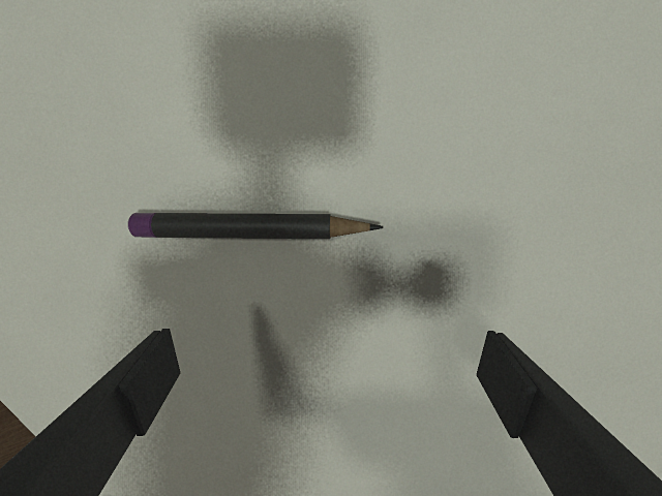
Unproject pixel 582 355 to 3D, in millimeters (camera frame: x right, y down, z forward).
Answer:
(125, 54, 154)

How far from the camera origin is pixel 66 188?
13.8 centimetres

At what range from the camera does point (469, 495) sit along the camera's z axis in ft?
0.610

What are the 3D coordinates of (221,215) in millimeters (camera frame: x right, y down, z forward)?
(-46, -14, 131)

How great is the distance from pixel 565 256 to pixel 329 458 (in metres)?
0.164

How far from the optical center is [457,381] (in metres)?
0.162

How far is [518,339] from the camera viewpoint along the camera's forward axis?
0.501ft

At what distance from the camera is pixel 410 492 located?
18.7 cm

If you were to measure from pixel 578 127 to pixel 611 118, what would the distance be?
1.2 centimetres

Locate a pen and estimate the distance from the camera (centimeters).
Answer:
[243,225], 12.9 centimeters

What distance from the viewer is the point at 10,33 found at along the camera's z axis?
0.120 meters

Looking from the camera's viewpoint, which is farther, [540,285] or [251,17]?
[540,285]

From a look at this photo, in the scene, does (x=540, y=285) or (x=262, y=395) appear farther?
(x=262, y=395)

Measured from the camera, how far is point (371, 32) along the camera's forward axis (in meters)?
0.116

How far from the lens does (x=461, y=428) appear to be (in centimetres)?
17.1

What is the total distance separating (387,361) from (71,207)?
0.166 metres

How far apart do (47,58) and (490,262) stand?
0.202 meters

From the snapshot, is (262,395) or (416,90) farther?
(262,395)
